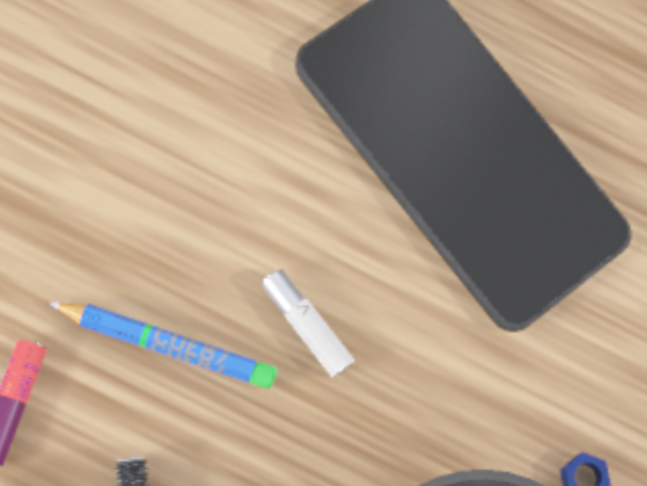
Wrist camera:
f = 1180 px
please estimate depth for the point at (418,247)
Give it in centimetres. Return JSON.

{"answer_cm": 45.8}

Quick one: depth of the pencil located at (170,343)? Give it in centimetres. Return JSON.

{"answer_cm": 43.3}

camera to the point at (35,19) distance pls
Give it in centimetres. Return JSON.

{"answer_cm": 47.2}

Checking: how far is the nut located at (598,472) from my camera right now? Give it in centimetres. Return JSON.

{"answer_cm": 43.3}

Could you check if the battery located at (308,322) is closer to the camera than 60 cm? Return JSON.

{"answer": true}

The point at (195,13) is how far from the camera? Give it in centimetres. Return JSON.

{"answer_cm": 47.8}

